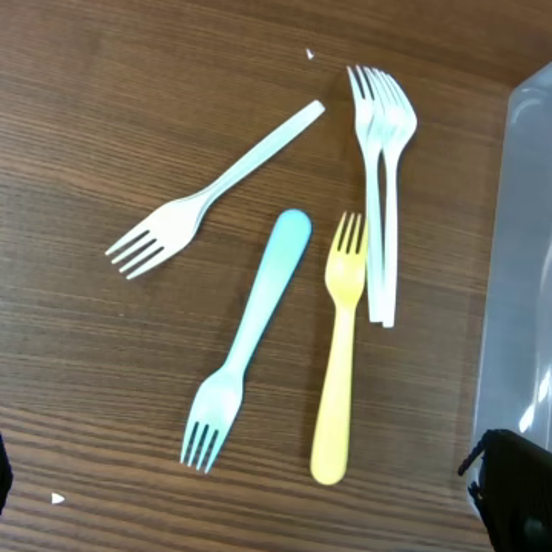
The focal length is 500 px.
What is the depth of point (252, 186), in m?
0.303
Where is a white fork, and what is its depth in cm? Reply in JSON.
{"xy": [161, 235], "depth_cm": 28.5}
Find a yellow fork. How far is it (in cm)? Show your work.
Position in the image: (345, 261)
Edges: (328, 484), (350, 215)
Apparent size = sqrt((350 - 328)**2 + (484 - 215)**2) = 270 px
Real size ~ 16.1 cm
Distance = focal length * real size / apparent size = 500 * 16.1 / 270 = 29.8 cm
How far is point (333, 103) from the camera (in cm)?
32.1
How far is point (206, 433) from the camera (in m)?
0.281
